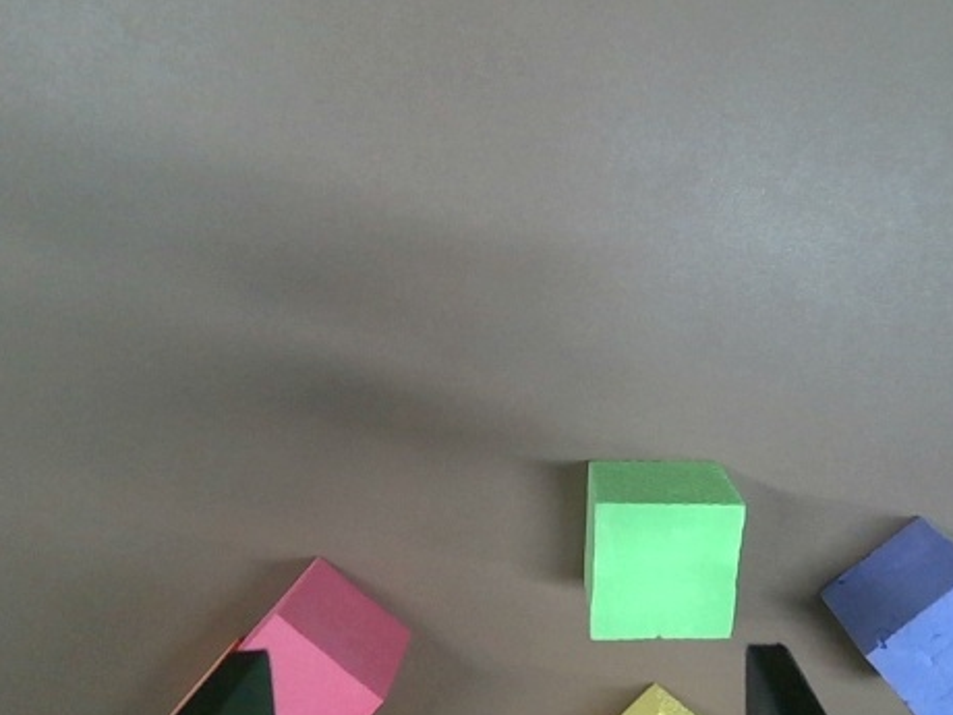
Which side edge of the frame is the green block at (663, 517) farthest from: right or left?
Left
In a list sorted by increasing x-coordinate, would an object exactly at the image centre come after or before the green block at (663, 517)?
Before
